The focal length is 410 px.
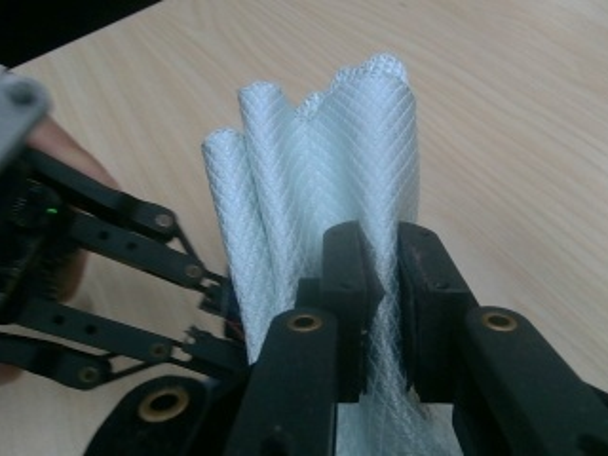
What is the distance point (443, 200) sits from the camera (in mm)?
242

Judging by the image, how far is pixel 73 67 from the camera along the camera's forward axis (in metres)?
0.396

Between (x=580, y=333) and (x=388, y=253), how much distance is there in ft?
0.503

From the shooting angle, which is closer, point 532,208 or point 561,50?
point 532,208

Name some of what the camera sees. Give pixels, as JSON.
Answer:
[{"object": "pale mesh cloth", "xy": [325, 171]}]

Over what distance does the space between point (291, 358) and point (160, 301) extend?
0.653 ft

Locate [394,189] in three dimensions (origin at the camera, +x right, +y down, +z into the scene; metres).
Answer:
(0.022, -0.009, 0.099)

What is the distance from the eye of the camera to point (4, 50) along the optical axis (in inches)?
19.33

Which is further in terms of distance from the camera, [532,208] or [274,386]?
[532,208]

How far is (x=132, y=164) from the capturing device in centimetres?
30.9

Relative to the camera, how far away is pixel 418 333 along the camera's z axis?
7.4 centimetres

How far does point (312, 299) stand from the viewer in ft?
0.275

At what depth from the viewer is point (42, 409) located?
0.725 feet

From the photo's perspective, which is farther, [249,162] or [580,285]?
[580,285]

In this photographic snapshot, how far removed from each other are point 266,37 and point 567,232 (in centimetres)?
28.8

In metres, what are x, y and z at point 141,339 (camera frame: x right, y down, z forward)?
(-0.057, 0.039, 0.150)

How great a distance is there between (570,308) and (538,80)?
17.2 centimetres

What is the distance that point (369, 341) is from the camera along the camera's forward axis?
84 millimetres
